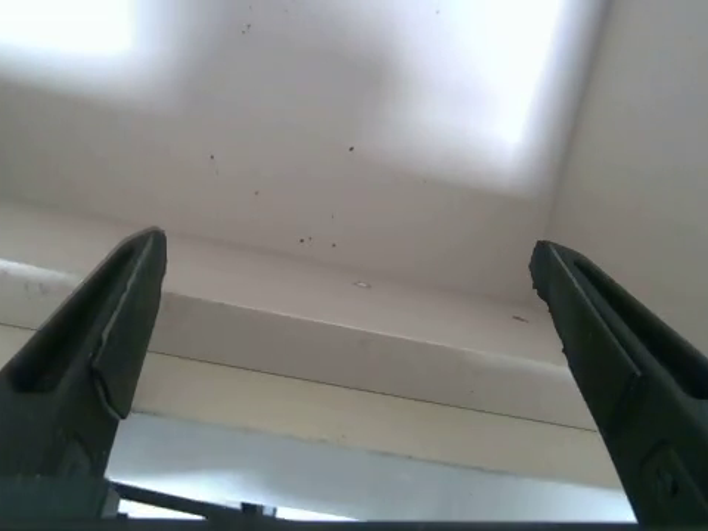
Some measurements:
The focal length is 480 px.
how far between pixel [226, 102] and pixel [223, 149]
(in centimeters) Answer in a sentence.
A string stretched from pixel [226, 102] to pixel [223, 149] would measure 2.5 centimeters.
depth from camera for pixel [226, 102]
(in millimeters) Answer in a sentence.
The distance between the lens and pixel [226, 102] is 250 millimeters.
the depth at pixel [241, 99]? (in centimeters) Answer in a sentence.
The estimated depth of pixel [241, 99] from the camera is 25.1 centimeters.
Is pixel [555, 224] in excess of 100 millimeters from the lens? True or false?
true
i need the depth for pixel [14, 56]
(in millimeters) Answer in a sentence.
The depth of pixel [14, 56] is 235 millimeters.
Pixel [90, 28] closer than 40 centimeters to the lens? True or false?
true
